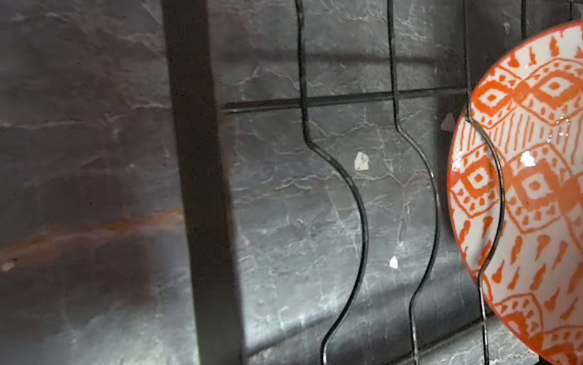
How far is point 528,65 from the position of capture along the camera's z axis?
143mm

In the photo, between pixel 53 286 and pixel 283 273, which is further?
pixel 283 273

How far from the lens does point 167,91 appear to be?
144 millimetres

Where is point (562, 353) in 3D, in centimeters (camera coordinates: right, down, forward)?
(10.2, 6.1, 14.6)

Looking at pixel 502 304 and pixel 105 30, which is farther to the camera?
pixel 502 304

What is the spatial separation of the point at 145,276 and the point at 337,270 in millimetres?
64

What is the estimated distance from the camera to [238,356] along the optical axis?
0.265ft

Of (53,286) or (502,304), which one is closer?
(53,286)

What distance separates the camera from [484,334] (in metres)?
0.200

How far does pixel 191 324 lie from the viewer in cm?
15.5

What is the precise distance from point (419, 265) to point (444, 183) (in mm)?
36

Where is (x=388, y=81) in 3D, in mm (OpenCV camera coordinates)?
(40, -39, 170)

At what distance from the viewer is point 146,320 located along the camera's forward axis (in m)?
0.150

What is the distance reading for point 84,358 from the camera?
146 mm

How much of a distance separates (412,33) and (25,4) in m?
0.124

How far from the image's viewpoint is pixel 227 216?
0.251ft

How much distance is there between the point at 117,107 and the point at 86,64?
1.3 centimetres

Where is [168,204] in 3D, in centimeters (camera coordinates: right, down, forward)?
(-3.5, 0.6, 14.9)

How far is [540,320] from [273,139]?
123mm

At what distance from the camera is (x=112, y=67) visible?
0.457ft
